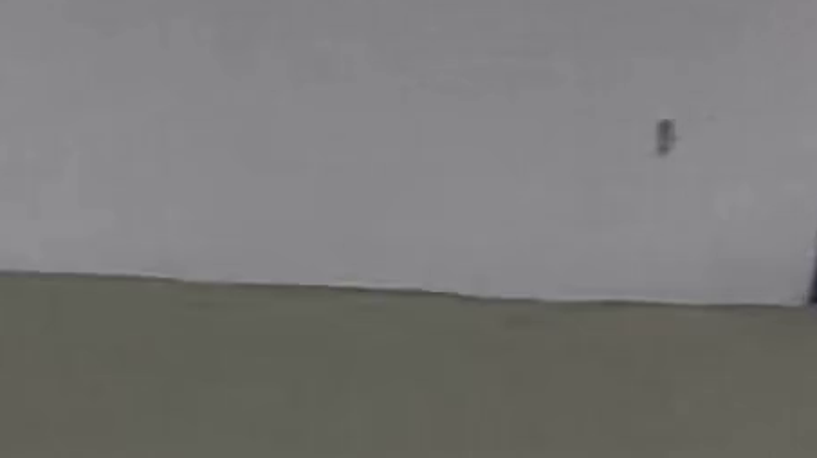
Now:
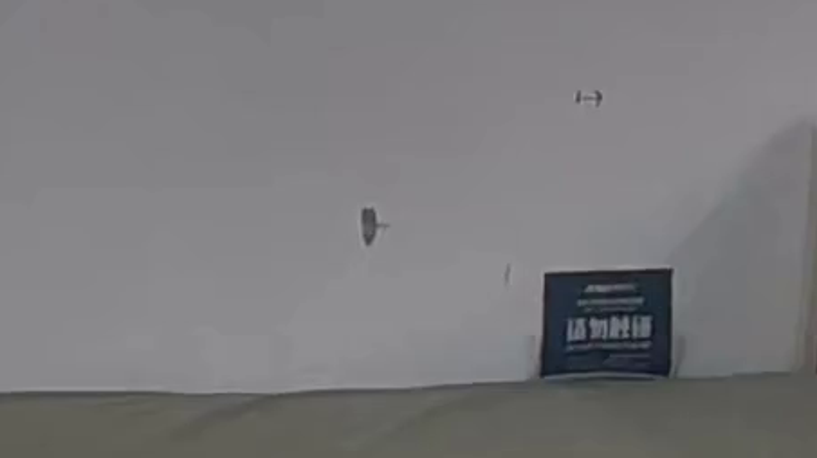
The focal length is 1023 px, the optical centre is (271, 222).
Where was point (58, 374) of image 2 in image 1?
[339, 270]
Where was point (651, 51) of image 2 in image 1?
out of view
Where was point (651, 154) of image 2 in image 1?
out of view
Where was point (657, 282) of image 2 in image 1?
out of view
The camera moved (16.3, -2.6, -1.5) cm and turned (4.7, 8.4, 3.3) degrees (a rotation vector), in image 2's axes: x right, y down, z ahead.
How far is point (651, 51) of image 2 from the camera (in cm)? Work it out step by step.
Same point in image 1: out of view, so can't triangulate
Depth by eye ≈ 119.9 cm
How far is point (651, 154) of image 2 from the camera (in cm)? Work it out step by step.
Same point in image 1: out of view, so can't triangulate
Depth by eye ≈ 121.7 cm
